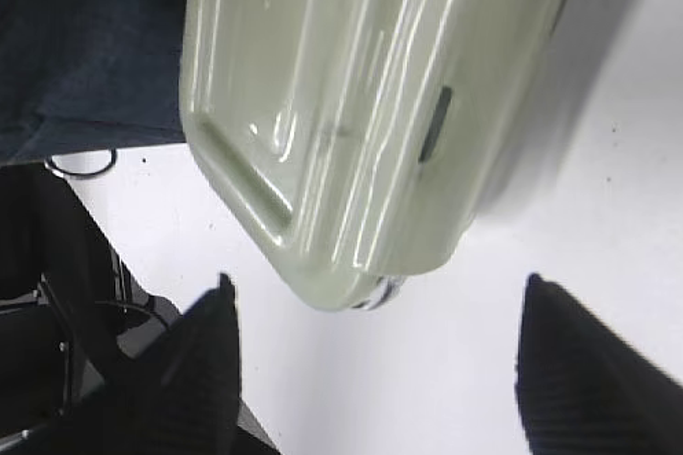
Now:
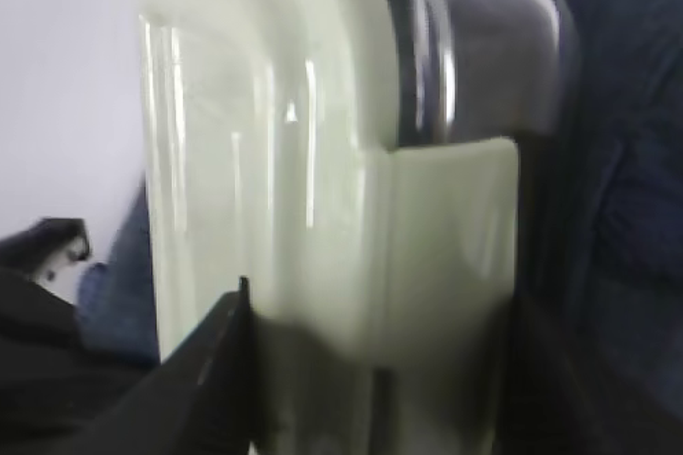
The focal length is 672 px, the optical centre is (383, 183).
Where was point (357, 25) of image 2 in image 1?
out of view
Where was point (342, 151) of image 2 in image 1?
out of view
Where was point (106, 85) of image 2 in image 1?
out of view
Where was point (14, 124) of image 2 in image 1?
out of view
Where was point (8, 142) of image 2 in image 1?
out of view
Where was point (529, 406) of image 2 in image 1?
on the gripper
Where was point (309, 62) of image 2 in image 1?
out of view
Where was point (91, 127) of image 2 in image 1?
out of view
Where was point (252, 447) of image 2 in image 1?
on the gripper
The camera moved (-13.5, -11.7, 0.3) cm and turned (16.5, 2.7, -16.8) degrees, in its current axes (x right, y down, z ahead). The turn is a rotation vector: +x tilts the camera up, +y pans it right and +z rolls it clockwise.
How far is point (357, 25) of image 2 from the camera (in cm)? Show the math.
In image 1: out of view, so can't triangulate
Depth by eye ≈ 8.7 cm
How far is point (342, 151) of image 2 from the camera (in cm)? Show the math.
In image 1: out of view, so can't triangulate
Depth by eye ≈ 8.8 cm
